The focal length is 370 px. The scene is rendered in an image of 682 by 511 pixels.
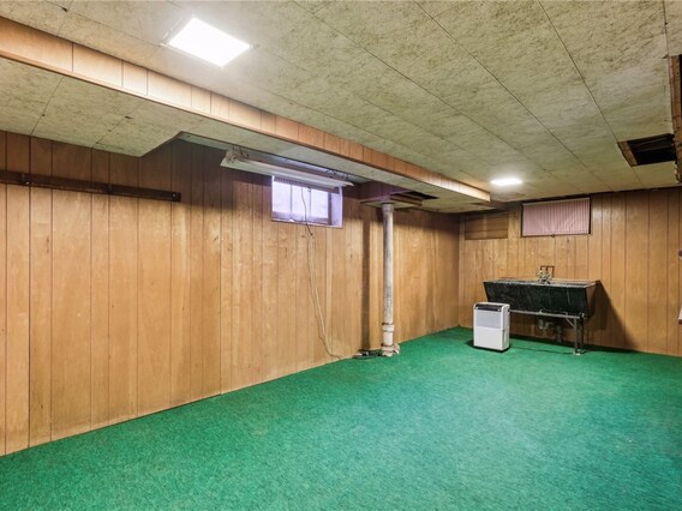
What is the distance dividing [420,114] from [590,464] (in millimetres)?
2440

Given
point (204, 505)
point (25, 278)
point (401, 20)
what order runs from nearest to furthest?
point (401, 20)
point (204, 505)
point (25, 278)

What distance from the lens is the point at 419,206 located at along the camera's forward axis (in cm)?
538

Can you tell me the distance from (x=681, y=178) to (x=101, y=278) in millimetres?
5707

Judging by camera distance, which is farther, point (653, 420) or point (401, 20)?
point (653, 420)

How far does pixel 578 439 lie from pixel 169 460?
9.02 ft

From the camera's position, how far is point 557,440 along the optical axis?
256 cm

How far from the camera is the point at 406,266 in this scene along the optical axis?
5.76 m

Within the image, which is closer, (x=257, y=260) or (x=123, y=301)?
(x=123, y=301)

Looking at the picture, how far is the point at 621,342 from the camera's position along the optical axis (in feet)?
17.0

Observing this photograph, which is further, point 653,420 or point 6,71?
point 653,420

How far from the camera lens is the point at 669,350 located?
4.84m

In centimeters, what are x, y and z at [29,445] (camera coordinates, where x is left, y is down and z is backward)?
(207, 126, -248)

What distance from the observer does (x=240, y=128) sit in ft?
7.61

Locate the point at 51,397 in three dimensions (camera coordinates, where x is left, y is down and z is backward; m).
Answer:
(1.99, 0.98, -2.56)

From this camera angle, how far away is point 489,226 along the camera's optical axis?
6493 millimetres

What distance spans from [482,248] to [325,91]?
17.2ft

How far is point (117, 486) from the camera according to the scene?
81.6 inches

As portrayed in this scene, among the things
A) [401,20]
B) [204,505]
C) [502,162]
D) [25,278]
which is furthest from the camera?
[502,162]

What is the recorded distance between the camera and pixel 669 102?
2179 mm

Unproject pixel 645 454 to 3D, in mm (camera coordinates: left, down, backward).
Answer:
(-1971, 1286, -2373)

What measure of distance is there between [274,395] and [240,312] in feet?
2.76

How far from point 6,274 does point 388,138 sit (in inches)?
109
